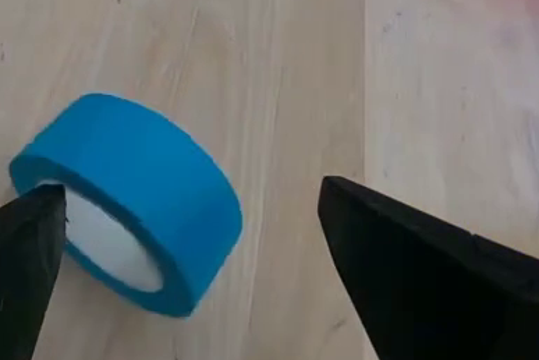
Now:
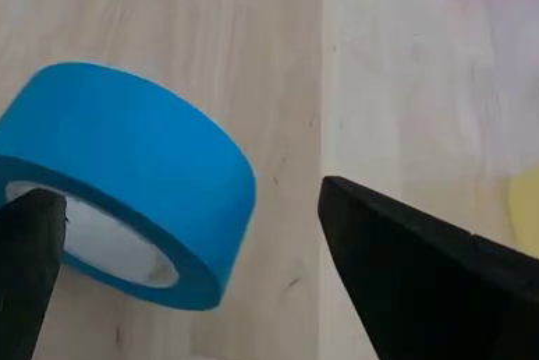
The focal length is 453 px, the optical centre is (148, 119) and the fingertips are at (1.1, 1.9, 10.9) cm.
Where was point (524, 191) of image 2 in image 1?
out of view
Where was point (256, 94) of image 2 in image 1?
[303, 147]
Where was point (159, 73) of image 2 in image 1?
[212, 129]
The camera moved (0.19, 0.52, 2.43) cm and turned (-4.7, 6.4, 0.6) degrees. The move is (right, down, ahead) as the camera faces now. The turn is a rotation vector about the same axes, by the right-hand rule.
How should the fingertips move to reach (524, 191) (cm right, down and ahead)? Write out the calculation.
In image 1: out of view, so can't triangulate
Depth by eye ≈ 22.2 cm
Right of the camera ≈ 18.7 cm
Down from the camera ≈ 3.6 cm
Offset = (right, down, depth) - fingertips = (18.7, 3.6, 22.2) - (1.1, 1.9, 10.9) = (17.6, 1.7, 11.3) cm
Between the fingers? no
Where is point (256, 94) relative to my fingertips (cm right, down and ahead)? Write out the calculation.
In image 1: (303, 147)
Lens distortion: small
Without the rotation = (303, 147) rotated by (4.7, -6.4, -0.6) degrees = (248, 108)
Disparity in y = 108 - 94 = 14 px
Pixels from centre = 108 - 119 = -11 px
Depth = (focal length * move down - pixels from centre * move ahead) / disparity = (453 * 0.52 - (-11) * 2.43) / 14 = (235.56 - (-26.73)) / 14 = 262.29 / 14 = 18.7 cm
Right of the camera = (x - centre x) * depth / focal length = (256 - 148) * 18.7 / 453 = 4.5 cm
Down from the camera = (y - centre y) * depth / focal length = (94 - 119) * 18.7 / 453 = -1.0 cm
Offset = (right, down, depth) - fingertips = (4.5, -1.0, 18.7) - (1.1, 1.9, 10.9) = (3.4, -2.9, 7.8) cm
Between the fingers? no
